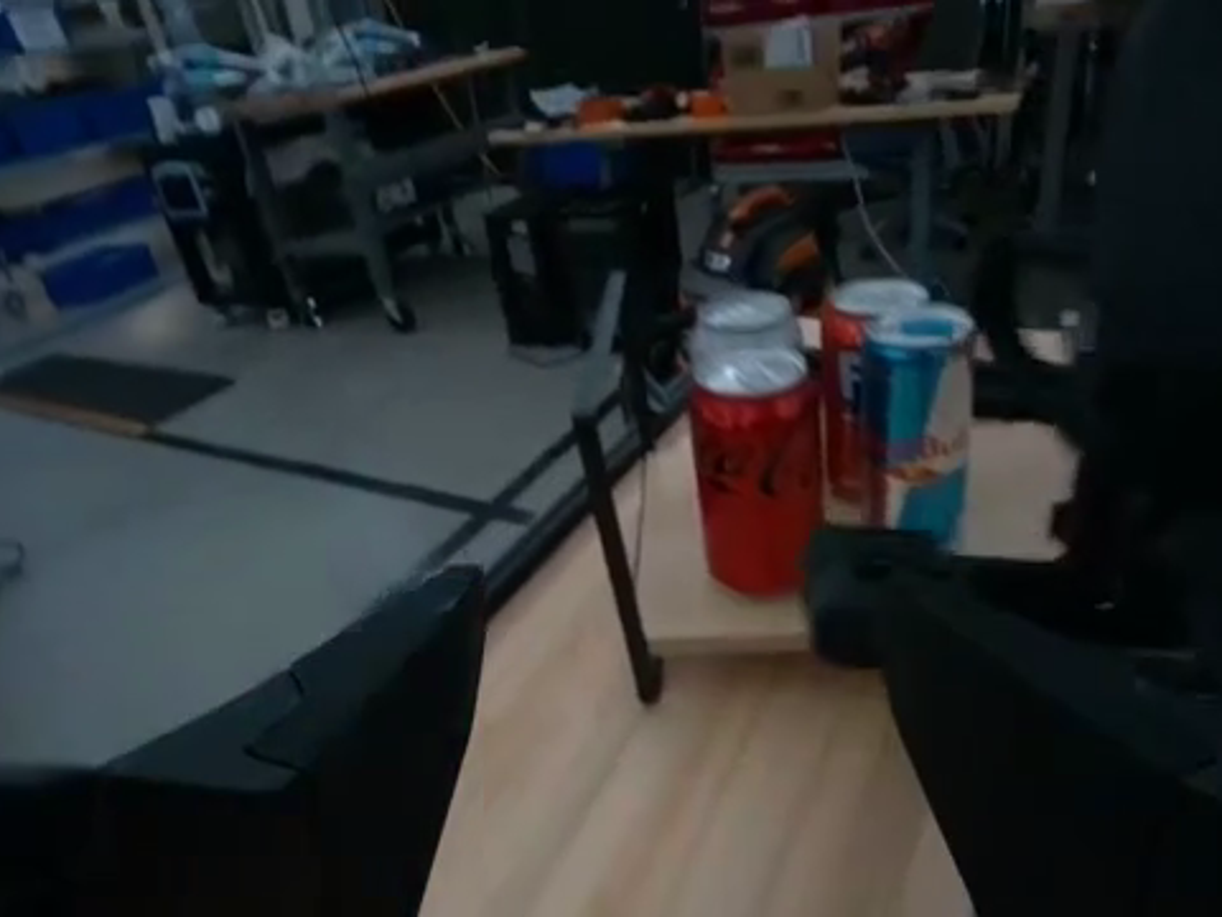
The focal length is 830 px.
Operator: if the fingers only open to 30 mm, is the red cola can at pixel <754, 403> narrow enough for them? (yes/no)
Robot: no
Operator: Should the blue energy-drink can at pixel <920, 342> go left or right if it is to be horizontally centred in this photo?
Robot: left
